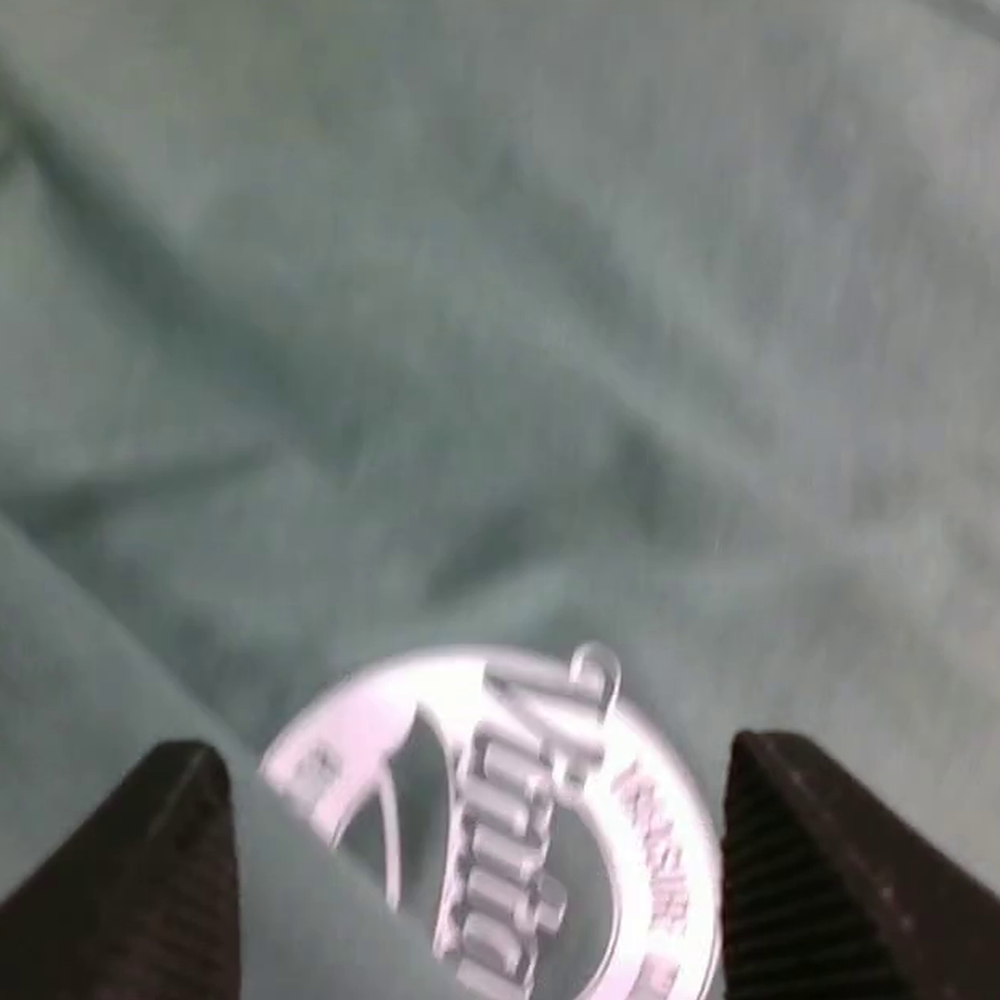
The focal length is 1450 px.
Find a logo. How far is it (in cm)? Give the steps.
Position in the image: (472, 769)
Edge pixels: (429, 931), (648, 721)
Size in the image = √((648 - 429)² + (931 - 721)²) = 303 px
Real size ≈ 5.1 cm
Distance = focal length × real size / size in the image = 1450 × 5.1 / 303 = 24.4 cm
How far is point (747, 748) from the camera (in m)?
0.112
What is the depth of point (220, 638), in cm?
24.9
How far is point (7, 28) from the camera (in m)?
0.269
